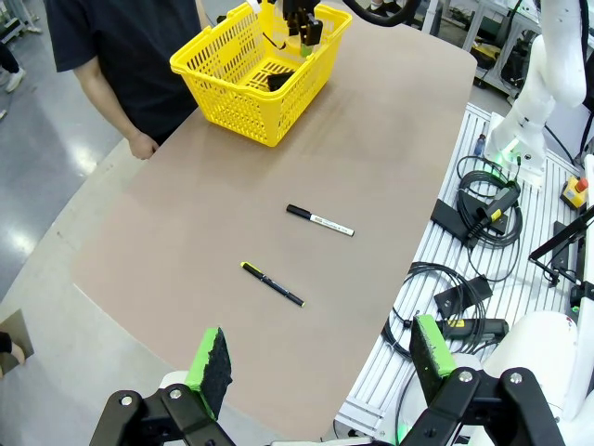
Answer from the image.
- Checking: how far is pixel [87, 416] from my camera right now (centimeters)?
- It's about 118.2 centimetres away.
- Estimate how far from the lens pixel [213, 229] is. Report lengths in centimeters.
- That's 63.1 centimetres.
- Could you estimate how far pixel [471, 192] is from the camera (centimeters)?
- 84.7 centimetres from the camera.
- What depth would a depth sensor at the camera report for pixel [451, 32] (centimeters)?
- The depth is 234.3 centimetres.
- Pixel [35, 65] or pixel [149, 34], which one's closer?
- The nearer one is pixel [149, 34].
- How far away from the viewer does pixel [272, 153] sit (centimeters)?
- About 70.8 centimetres.
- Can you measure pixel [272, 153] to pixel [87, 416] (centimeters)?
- The distance is about 147.1 centimetres.
